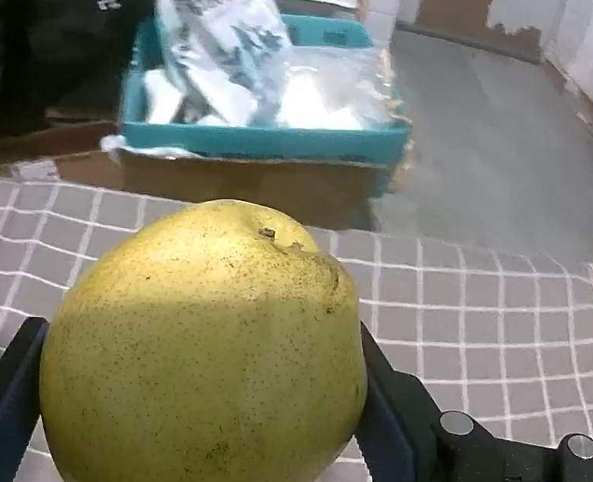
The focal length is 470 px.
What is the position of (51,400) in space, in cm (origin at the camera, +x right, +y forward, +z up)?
(-4.6, 7.9, -3.2)

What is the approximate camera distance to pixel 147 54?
0.617 meters

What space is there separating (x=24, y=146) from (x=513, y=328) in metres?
0.796

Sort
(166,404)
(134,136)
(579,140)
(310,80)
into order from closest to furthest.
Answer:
(166,404)
(134,136)
(310,80)
(579,140)

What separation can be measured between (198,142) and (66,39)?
28.4 cm

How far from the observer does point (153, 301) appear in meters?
0.076

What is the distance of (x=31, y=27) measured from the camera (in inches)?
22.44

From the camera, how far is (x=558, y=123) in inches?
55.37

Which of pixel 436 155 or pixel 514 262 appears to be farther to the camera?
pixel 436 155

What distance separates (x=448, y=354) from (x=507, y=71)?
1.528 meters

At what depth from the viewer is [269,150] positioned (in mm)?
553

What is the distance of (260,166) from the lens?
57.0cm

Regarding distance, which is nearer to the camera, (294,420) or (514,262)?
(294,420)

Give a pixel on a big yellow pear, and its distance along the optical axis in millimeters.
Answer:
(203,369), 72 millimeters

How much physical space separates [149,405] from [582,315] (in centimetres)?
45.2

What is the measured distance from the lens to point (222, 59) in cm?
56.1

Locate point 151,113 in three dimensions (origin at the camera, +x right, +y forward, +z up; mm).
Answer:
(-183, 570, 163)

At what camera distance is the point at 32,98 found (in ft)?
2.624
